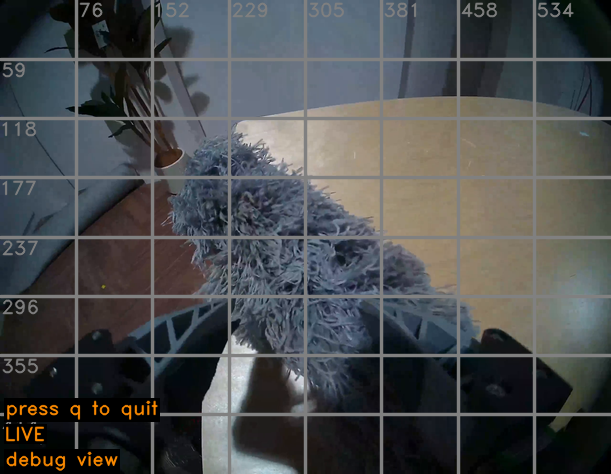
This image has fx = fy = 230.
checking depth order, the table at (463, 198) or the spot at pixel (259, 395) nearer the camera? Should be the spot at pixel (259, 395).
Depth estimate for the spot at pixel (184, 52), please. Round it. About 1.14 m.
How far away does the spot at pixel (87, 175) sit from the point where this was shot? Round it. Looks like 1.58 m.
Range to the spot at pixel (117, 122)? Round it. Roughly 1.19 m.
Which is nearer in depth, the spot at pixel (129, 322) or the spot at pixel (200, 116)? The nearer one is the spot at pixel (129, 322).
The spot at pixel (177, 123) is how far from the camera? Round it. Estimated at 1.29 m.
